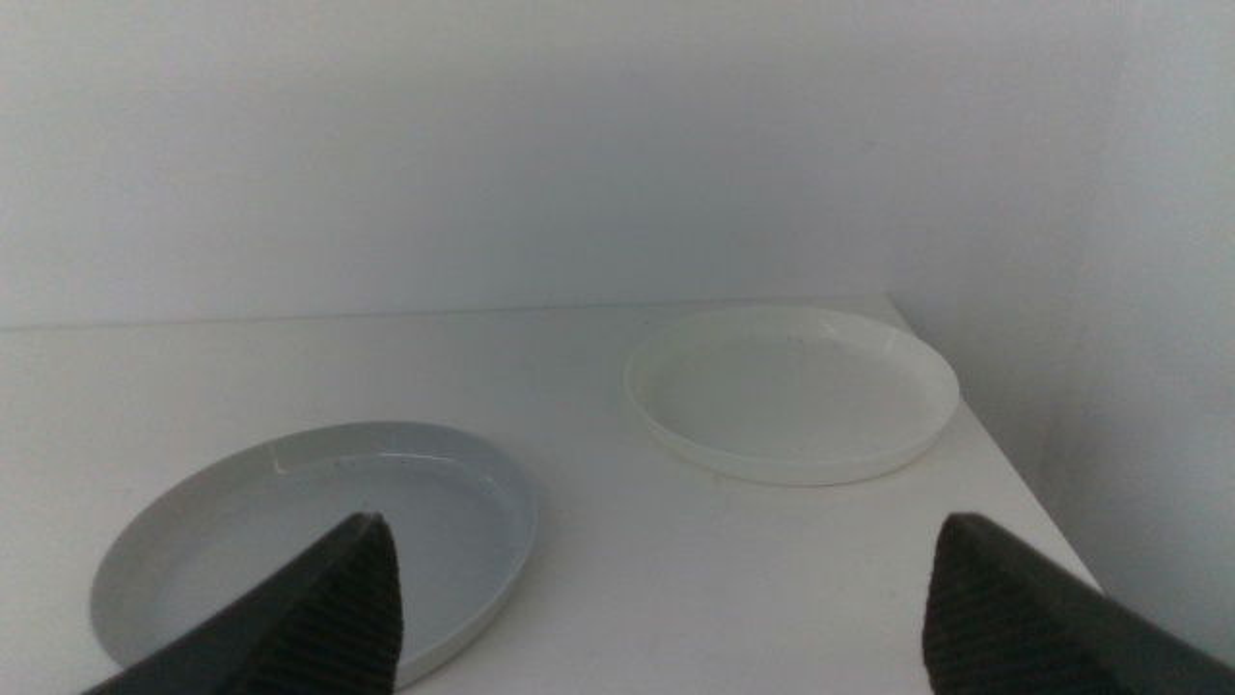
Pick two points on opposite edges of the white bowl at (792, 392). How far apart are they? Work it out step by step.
Real span ≈ 19.2 cm
Opposite edges: (628, 395), (960, 395)
Apparent span = 960 − 628 = 332 px
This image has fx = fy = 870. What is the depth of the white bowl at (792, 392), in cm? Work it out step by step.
Distance = focal length × real span ÷ apparent span = 870 × 19.2 ÷ 332 = 50.3 cm
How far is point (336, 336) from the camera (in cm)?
59.3
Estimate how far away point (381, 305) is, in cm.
65.1
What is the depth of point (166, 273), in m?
0.626
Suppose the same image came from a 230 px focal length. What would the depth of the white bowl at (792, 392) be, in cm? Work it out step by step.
Distance = focal length × real span ÷ apparent span = 230 × 19.2 ÷ 332 = 13.3 cm
